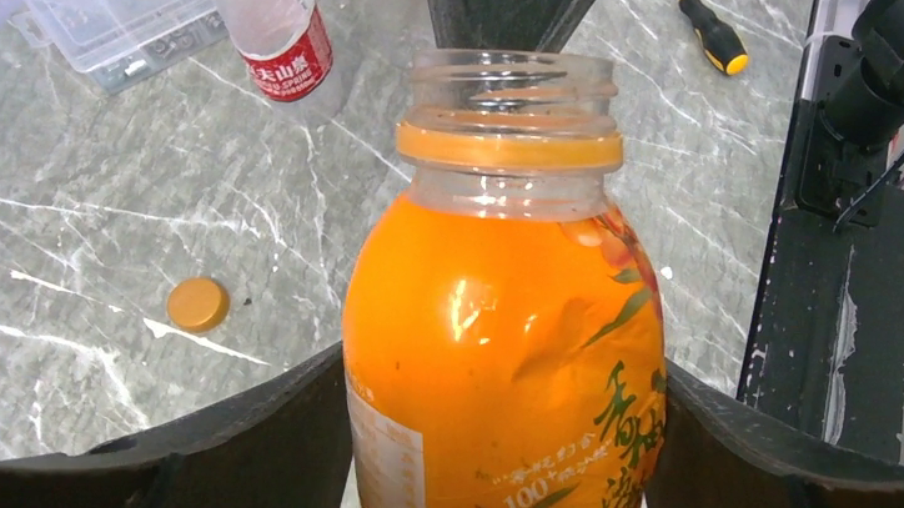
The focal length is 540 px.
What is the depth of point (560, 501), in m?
0.092
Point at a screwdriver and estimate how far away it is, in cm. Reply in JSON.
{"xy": [721, 43], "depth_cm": 48.6}
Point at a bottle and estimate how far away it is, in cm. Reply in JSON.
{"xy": [503, 323], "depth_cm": 8.2}
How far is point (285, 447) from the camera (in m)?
0.093
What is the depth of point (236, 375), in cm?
38.5
